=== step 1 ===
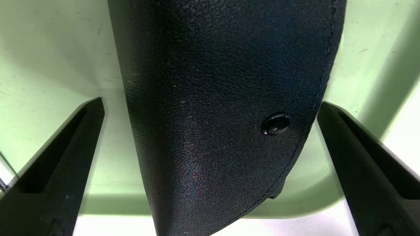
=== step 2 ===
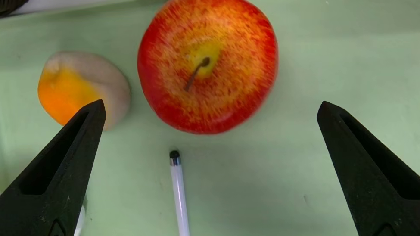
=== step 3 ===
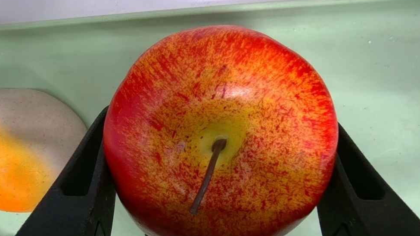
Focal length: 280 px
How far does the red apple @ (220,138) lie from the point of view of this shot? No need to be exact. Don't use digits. Seven centimetres.
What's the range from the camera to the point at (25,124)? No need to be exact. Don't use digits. Twelve centimetres.
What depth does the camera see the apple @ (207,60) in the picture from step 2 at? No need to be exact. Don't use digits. Fourteen centimetres.
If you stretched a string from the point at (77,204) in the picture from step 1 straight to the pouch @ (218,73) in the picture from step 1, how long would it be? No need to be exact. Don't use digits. Six centimetres.
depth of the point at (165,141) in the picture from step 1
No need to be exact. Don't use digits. Nine centimetres.
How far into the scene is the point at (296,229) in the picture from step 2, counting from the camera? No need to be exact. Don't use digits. Twenty-one centimetres.
